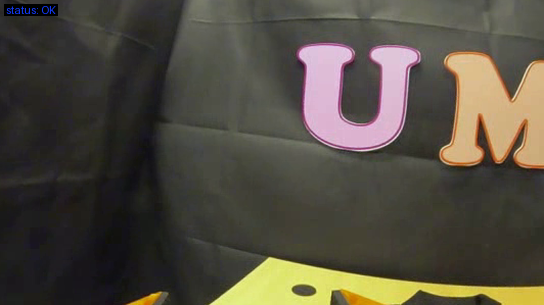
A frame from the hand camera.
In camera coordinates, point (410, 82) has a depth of 28.6 in.
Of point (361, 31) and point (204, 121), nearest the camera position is point (361, 31).
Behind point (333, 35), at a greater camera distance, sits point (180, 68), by 6.0 in.
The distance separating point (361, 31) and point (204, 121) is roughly 20.5 in.
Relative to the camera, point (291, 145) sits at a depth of 32.8 in.
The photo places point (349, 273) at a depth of 28.0 in.
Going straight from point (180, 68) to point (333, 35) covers 19.0 in.
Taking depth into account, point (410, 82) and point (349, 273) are 21.4 in apart.
